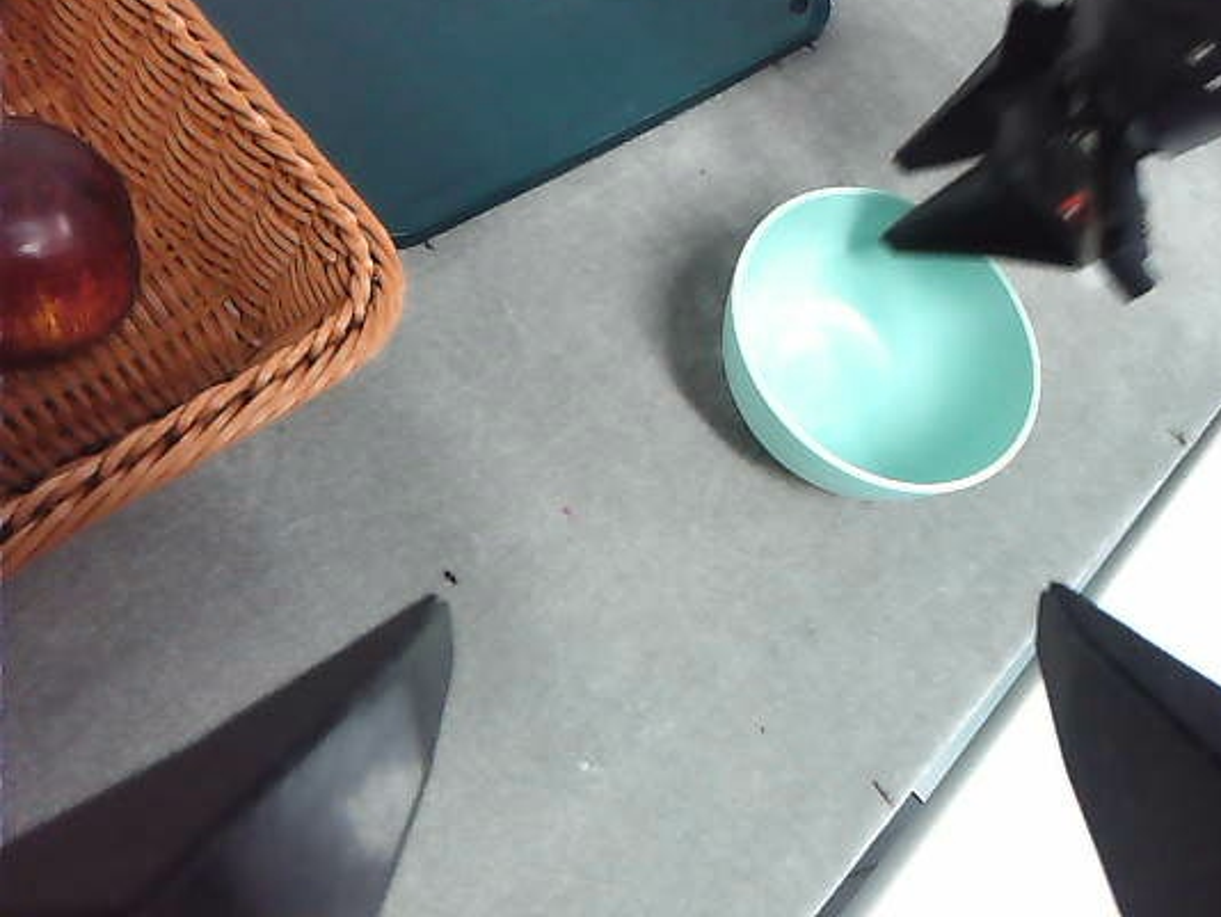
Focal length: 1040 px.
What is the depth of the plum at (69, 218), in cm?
28.1
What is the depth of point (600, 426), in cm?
37.0
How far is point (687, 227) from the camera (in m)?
0.422
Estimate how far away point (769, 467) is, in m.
0.388
